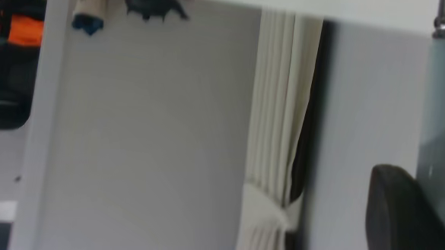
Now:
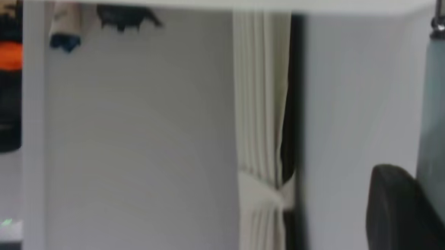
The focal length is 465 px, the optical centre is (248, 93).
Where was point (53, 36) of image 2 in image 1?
[77, 16]
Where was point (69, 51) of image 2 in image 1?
[90, 34]
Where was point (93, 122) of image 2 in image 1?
[102, 110]
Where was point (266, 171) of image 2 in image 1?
[274, 187]
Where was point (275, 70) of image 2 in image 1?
[299, 84]
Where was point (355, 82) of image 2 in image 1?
[387, 109]
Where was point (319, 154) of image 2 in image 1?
[334, 178]
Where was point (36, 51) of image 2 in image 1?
[56, 29]
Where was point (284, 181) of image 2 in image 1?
[291, 201]
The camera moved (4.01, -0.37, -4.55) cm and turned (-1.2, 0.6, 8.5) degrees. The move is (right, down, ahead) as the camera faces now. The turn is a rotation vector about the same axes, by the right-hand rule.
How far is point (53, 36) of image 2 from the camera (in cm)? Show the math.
In image 1: (77, 16)
Lens distortion: small
With the camera's turn undone = (77, 16) rotated by (1.2, -0.6, -8.5) degrees = (61, 32)
Shift in x = 61 − 53 = 8 px, too small to triangulate
Depth by eye ≈ 147.3 cm
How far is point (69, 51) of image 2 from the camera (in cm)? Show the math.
In image 1: (90, 34)
Lens distortion: small
With the camera's turn undone = (90, 34) rotated by (1.2, -0.6, -8.5) degrees = (76, 48)
Shift in x = 76 − 69 = 7 px, too small to triangulate
Depth by eye ≈ 151.5 cm
